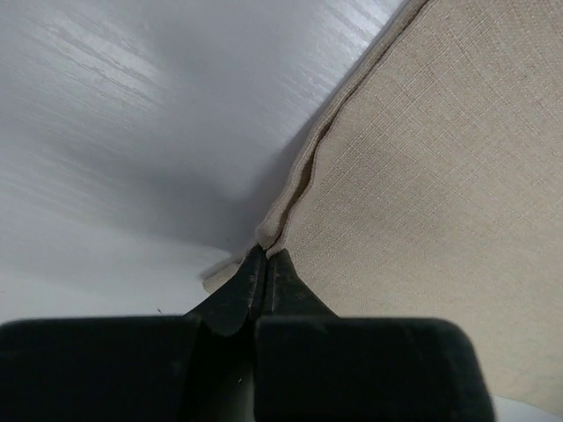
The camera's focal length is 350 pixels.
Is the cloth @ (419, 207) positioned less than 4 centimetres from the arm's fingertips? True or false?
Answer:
false
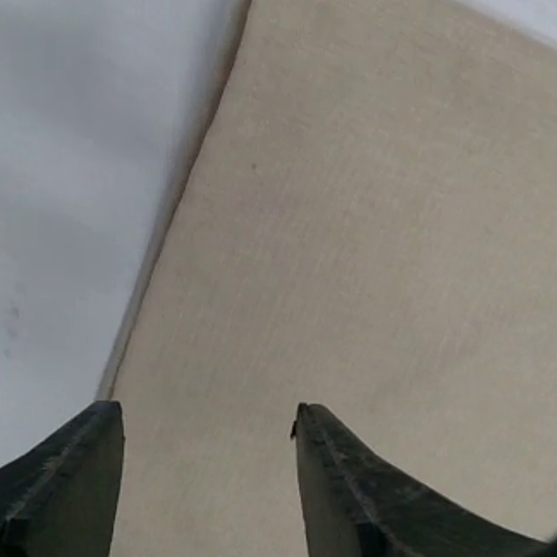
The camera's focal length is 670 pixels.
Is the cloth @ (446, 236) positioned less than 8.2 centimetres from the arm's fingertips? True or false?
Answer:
false
